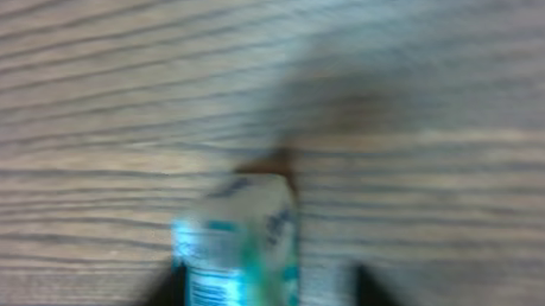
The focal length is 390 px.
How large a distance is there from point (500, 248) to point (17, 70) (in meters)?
0.213

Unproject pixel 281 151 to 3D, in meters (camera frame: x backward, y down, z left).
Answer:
(-0.155, -0.001, -0.004)

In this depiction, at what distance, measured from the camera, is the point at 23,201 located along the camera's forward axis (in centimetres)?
17.7

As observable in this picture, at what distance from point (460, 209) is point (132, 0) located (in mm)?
154

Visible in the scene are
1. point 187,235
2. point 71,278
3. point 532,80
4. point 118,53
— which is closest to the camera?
point 187,235

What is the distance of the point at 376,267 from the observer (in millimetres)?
157

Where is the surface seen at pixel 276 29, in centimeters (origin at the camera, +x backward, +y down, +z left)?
(-14.7, -4.8, -0.1)

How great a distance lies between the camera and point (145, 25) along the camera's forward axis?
154mm

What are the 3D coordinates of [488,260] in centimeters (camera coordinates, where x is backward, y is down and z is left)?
(-15.0, 4.2, -8.5)

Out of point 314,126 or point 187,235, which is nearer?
point 187,235

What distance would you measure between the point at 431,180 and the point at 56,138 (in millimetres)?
158

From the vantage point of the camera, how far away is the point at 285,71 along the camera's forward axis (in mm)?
149

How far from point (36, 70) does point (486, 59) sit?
7.15 inches

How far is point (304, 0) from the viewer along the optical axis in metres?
0.143

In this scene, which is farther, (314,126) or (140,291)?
(140,291)

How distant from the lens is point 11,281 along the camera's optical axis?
7.30 inches

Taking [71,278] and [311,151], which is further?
[71,278]

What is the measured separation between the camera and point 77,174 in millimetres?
170

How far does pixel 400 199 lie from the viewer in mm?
151

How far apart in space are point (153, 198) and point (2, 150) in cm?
7.3

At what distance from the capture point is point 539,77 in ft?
0.444

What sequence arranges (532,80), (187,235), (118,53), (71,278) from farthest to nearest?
(71,278), (118,53), (532,80), (187,235)

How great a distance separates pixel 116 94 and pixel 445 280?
154 mm
